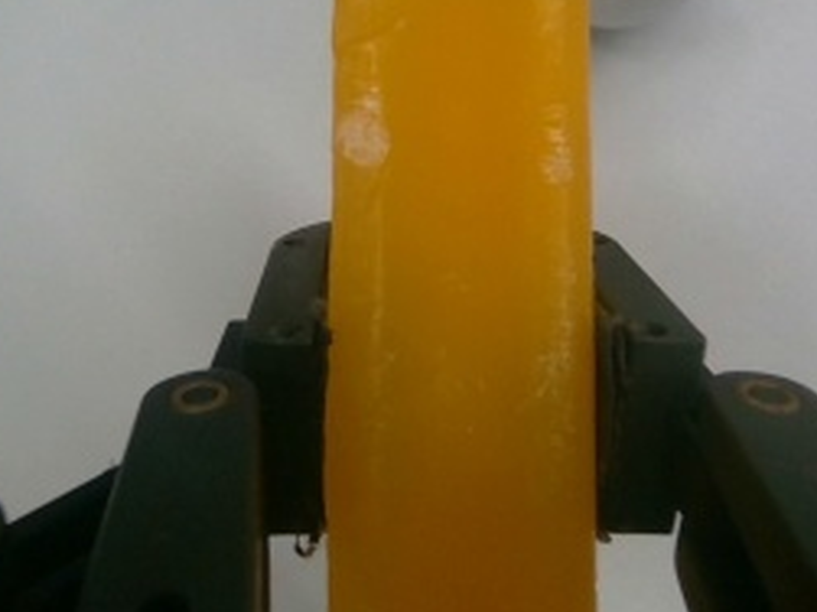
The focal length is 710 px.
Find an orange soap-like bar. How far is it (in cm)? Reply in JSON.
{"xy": [460, 463], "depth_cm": 7.9}
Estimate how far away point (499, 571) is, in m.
0.078
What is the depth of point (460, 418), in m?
0.080
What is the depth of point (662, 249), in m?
0.233
